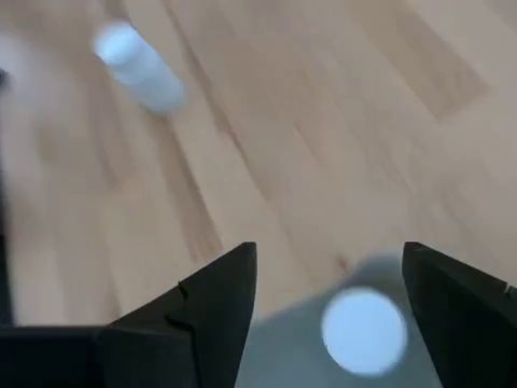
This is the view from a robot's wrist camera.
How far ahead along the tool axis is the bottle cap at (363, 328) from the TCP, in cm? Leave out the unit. 2.8
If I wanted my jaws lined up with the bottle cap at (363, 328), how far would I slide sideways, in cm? right by 2.0
